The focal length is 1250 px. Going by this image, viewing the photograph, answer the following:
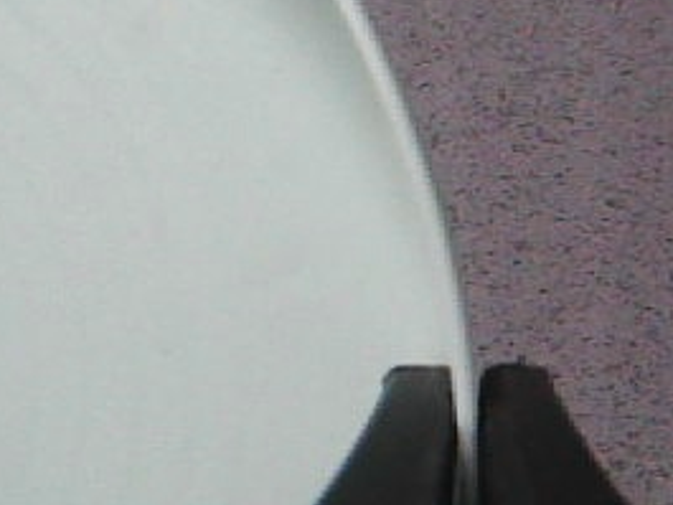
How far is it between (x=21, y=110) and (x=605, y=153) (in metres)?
0.355

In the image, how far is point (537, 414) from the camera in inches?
4.12

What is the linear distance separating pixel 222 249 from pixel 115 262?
1.3 centimetres

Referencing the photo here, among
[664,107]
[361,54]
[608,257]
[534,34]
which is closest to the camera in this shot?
[361,54]

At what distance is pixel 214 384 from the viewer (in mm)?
144

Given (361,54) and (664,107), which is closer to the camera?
(361,54)

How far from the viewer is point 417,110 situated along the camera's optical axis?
0.507 meters

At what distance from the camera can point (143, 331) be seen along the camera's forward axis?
14.7cm

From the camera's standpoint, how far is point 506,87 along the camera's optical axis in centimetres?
51.3

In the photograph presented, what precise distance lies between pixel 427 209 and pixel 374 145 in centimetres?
1.1

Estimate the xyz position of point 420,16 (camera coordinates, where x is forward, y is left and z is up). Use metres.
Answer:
(0.559, -0.037, 0.106)

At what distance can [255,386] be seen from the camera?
0.142m

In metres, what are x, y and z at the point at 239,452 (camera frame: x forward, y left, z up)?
(0.144, 0.010, -0.022)

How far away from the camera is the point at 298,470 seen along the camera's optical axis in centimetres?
14.1

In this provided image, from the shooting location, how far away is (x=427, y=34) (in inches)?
21.57

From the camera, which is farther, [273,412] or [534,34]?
[534,34]

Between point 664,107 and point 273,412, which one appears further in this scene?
point 664,107

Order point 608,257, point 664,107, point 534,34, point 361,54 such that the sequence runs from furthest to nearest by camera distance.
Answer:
point 534,34
point 664,107
point 608,257
point 361,54

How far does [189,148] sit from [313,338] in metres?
0.025

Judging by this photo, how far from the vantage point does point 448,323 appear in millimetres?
130

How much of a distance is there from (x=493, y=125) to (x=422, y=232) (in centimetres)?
37.2

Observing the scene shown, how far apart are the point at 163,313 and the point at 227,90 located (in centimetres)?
2.6

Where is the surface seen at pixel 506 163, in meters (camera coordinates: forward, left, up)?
(0.478, -0.065, 0.034)
